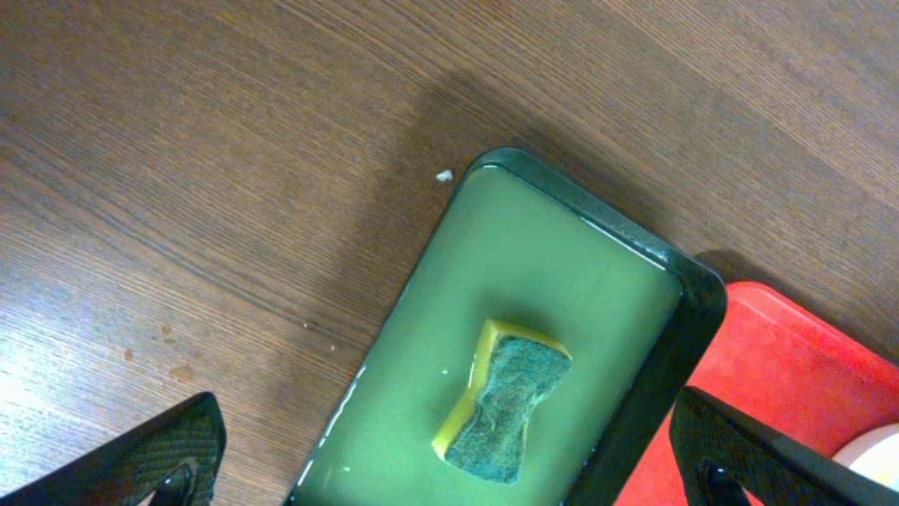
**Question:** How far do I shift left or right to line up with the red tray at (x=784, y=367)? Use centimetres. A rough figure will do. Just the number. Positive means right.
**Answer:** +25

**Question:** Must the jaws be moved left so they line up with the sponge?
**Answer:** No.

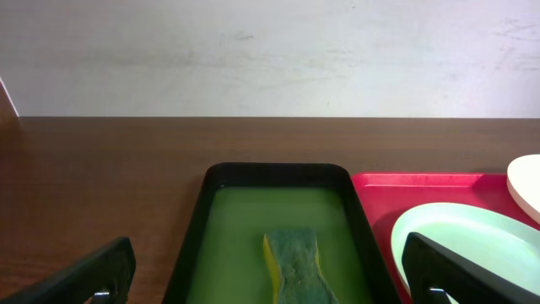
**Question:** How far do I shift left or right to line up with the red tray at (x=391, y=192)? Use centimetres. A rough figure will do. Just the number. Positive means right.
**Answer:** +17

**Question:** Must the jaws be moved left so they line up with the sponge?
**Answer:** No.

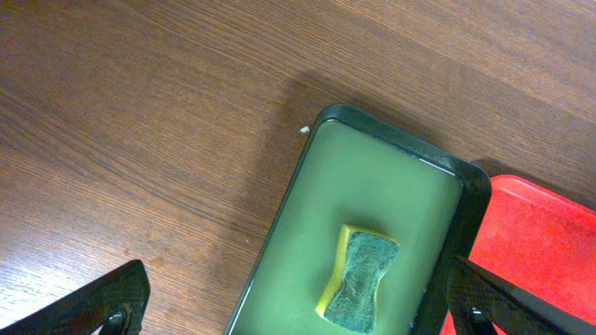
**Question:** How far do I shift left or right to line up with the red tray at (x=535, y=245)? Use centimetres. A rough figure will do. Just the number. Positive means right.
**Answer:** +26

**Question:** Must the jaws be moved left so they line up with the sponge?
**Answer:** No.

